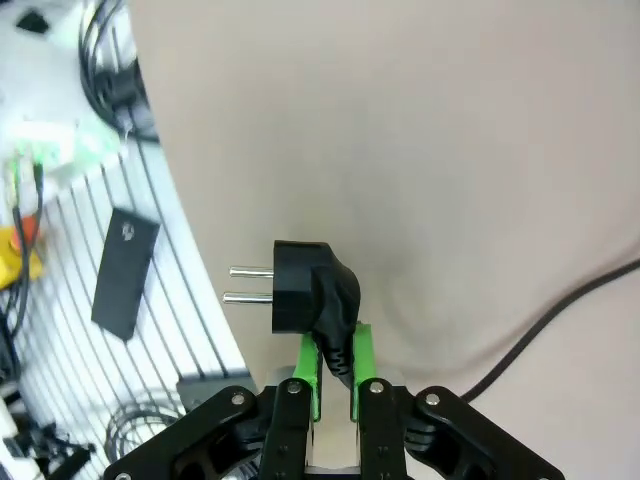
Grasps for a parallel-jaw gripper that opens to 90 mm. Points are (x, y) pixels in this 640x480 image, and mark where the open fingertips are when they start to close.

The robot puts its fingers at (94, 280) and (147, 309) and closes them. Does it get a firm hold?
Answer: Yes

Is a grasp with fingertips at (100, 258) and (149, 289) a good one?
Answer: Yes

